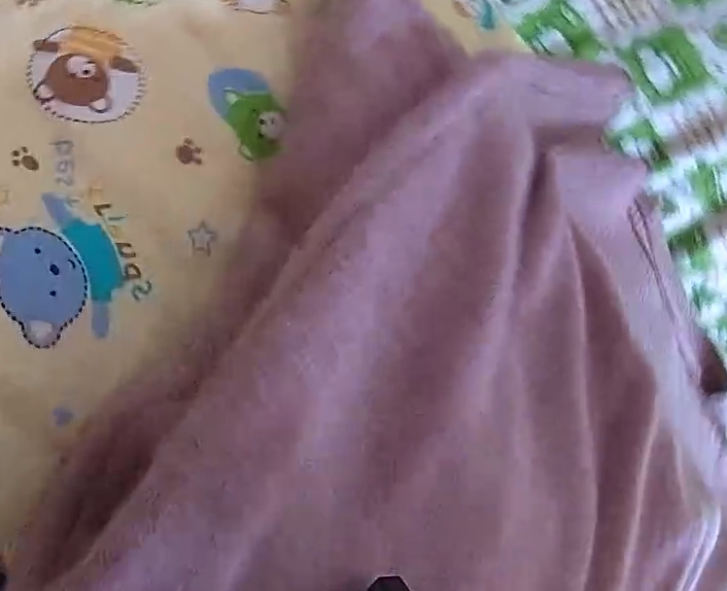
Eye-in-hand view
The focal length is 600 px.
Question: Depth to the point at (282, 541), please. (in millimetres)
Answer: Around 115 mm

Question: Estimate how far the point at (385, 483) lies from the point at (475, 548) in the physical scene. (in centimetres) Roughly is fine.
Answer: Around 4 cm

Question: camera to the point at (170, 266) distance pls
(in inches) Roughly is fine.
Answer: Around 6 in

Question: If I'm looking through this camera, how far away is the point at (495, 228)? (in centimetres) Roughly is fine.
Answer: Around 19 cm

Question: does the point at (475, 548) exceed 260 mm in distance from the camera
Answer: No

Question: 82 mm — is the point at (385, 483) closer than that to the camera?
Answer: No

